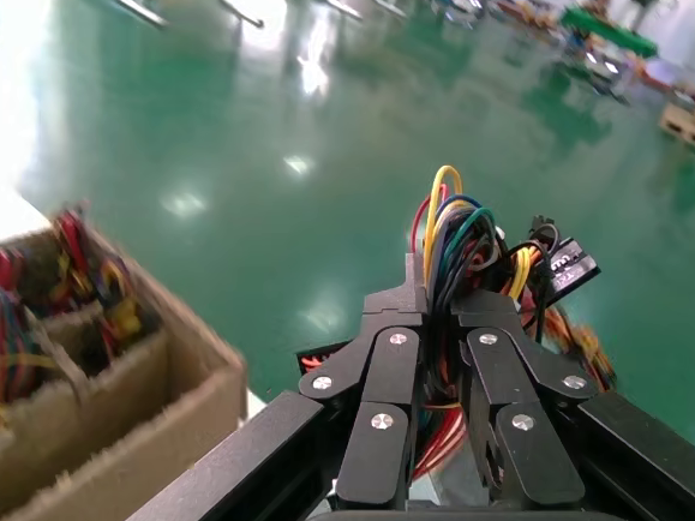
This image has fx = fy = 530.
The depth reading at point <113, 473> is 0.4 metres.
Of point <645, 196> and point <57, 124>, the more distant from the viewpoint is point <645, 196>.
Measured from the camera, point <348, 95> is 3.0 metres away.
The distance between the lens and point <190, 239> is 1.8 metres.
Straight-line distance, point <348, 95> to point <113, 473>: 2.8 metres.
